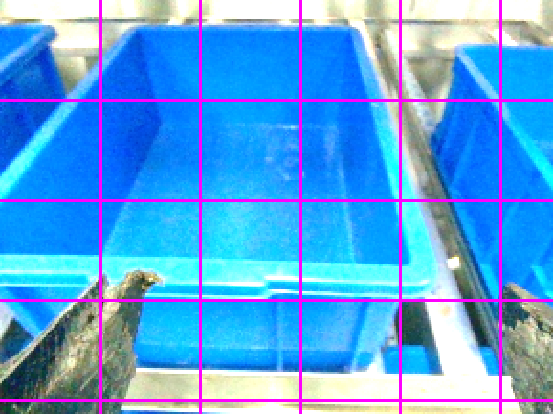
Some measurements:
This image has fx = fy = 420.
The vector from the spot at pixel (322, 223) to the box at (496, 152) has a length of 233 mm.
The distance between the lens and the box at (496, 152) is 471 mm.
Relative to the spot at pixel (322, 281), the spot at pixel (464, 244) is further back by 225 mm.
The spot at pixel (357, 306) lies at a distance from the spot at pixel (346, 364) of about 106 mm.
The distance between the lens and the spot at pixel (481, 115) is 510 mm.
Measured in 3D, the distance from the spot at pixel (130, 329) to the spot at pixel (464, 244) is 487 mm.
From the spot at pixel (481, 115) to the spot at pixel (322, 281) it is 363 mm.
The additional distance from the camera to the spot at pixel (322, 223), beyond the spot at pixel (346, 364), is 172 mm.
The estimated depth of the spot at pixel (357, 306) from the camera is 329 mm.
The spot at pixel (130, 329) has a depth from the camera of 94 mm.
